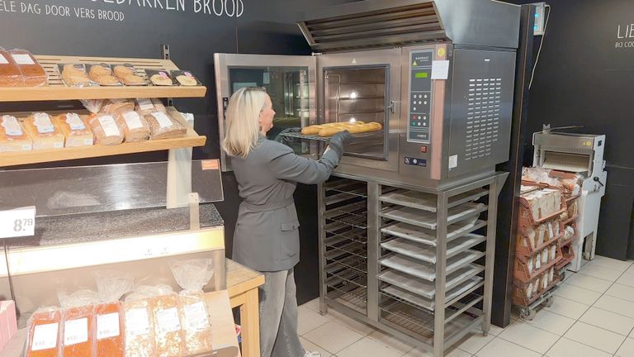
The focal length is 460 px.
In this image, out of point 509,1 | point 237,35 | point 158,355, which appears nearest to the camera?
point 158,355

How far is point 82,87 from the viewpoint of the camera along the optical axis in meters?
1.78

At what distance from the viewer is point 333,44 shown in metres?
2.86

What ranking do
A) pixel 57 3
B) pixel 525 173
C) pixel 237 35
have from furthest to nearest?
pixel 525 173 > pixel 237 35 > pixel 57 3

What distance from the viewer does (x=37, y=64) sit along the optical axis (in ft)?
5.68

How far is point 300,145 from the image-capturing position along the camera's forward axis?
300 cm

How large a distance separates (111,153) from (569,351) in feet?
9.51

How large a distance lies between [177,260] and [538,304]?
2871mm

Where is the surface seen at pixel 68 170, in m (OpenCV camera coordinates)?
(-0.77, -0.02, 1.41)

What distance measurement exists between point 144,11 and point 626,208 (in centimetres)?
443

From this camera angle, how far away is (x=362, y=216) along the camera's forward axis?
3.31m

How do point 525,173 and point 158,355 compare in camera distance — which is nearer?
point 158,355

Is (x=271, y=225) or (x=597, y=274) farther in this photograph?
(x=597, y=274)

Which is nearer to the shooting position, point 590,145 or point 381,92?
point 381,92

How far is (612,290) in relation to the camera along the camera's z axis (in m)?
3.77

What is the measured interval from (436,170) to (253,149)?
3.22ft

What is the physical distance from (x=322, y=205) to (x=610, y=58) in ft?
10.3

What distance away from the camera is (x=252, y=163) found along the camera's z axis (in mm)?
2271

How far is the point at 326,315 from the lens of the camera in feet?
11.2

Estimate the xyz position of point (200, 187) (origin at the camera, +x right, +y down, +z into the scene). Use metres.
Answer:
(-0.39, 0.03, 1.54)

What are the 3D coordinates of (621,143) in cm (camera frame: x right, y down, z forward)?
(284, -33, 425)

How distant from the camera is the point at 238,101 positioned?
2.25 meters

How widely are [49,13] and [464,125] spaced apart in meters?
2.13
